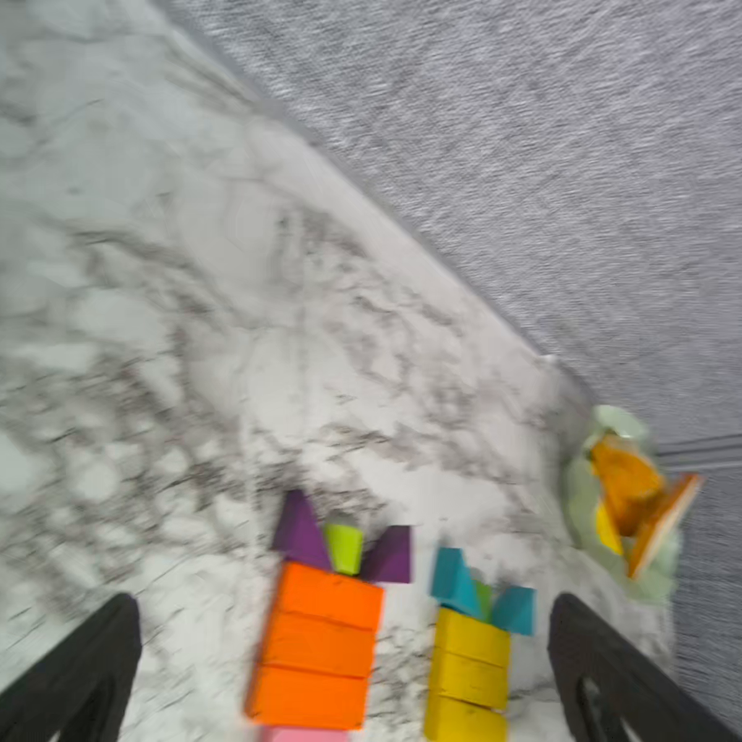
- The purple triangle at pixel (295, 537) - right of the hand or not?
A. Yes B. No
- B. No
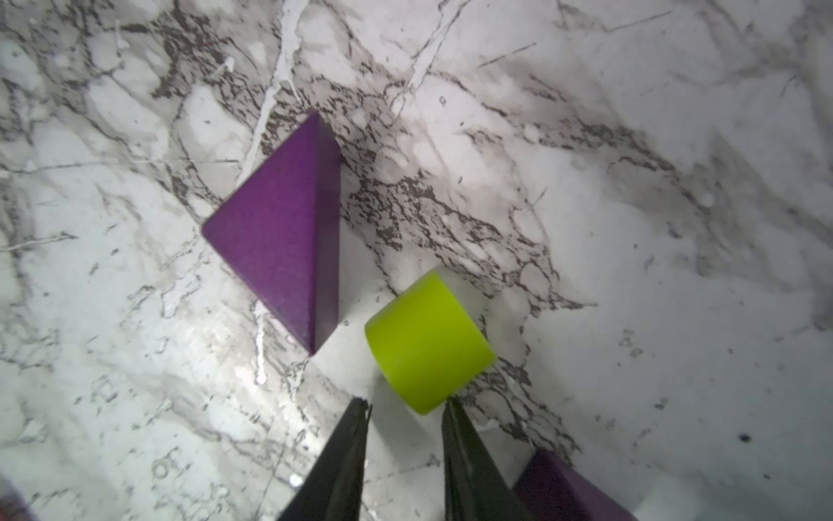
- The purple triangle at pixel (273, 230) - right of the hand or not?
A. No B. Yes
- A. No
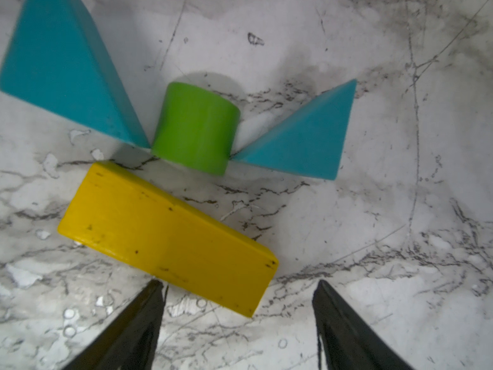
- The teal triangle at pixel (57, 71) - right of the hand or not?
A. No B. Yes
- A. No
